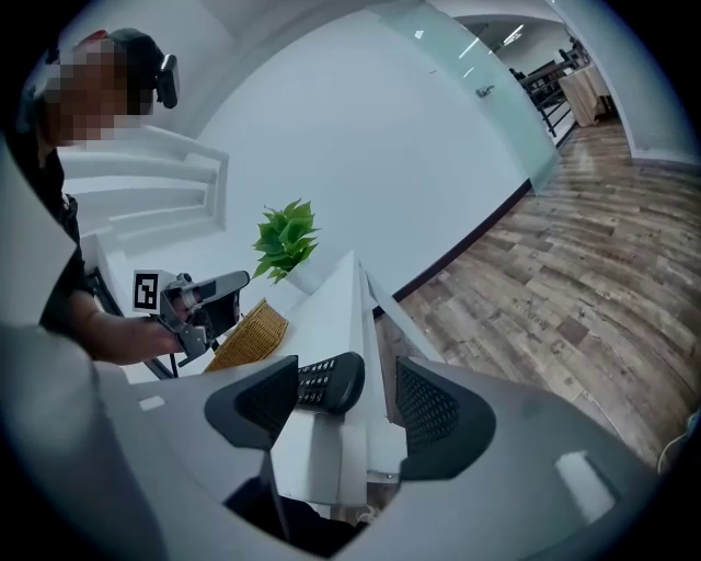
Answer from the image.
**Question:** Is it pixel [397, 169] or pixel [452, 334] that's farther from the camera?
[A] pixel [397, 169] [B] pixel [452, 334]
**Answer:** [A]

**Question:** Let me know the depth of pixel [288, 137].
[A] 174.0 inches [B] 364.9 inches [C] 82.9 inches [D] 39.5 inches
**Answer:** [D]

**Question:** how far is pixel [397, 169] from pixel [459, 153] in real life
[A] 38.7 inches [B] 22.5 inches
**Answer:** [B]

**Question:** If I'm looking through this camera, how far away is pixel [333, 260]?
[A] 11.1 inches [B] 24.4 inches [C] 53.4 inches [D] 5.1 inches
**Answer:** [C]

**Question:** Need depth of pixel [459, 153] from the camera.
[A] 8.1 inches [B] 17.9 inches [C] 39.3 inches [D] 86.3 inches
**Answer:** [C]

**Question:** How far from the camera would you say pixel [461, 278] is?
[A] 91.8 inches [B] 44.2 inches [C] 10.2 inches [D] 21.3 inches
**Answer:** [B]

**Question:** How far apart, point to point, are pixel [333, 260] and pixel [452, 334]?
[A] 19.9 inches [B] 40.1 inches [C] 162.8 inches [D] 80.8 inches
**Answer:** [B]

